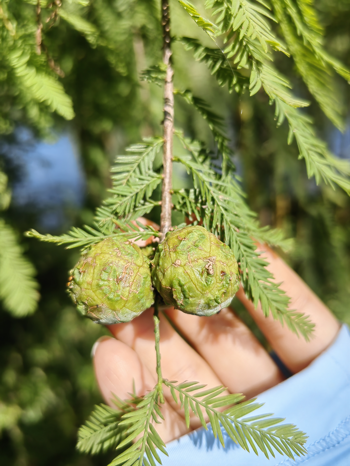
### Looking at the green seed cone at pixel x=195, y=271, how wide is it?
0.028m

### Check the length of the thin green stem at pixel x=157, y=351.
0.036m

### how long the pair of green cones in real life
0.055m

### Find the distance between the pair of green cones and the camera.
0.123m

